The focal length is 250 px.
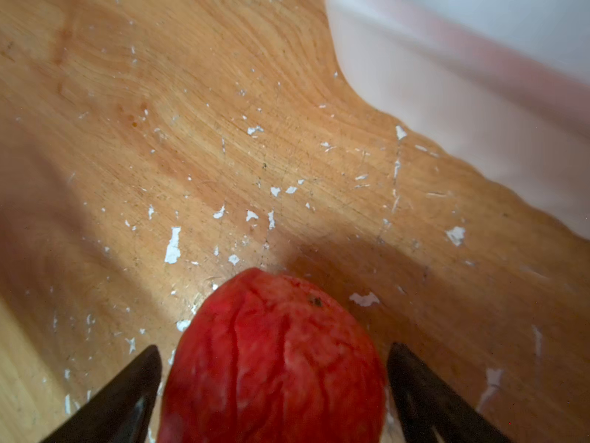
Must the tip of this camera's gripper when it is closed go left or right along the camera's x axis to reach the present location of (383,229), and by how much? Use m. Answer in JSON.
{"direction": "right", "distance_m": 0.046}

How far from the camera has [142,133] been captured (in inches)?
5.66

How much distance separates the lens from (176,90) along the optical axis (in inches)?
5.52

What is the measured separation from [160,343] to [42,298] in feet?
0.322

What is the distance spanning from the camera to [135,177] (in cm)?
14.3

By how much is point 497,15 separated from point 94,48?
0.725ft

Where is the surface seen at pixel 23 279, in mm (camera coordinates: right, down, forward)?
(-189, 38, 158)

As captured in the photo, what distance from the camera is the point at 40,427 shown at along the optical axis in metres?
0.148

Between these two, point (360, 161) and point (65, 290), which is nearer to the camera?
point (360, 161)

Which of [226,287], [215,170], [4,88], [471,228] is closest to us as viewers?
[226,287]

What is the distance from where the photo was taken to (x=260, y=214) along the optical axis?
12.5 cm

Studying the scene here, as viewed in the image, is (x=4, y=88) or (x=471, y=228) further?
(x=4, y=88)

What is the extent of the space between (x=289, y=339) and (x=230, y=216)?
7.6cm

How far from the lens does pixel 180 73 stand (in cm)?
14.1

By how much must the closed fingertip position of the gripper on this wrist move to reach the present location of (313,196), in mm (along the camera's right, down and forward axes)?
(15, -60, 24)

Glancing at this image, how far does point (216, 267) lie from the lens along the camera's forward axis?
0.422 feet

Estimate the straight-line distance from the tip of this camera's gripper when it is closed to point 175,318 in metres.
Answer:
0.069

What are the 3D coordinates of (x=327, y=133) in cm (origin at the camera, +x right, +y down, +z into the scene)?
(1.5, -4.0, 12.1)

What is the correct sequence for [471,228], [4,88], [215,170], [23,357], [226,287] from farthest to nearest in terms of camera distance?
[4,88] → [23,357] → [215,170] → [471,228] → [226,287]

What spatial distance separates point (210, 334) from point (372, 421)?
0.050 metres

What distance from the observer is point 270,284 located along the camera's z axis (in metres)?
0.084

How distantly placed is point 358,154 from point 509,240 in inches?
2.60

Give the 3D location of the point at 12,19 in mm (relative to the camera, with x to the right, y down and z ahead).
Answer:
(-228, -152, 177)

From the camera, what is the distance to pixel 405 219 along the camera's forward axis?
112 millimetres

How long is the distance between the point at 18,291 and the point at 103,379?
0.092 m

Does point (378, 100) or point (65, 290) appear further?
point (65, 290)

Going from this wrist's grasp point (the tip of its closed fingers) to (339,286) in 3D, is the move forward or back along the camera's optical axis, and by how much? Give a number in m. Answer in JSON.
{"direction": "forward", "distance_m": 0.020}
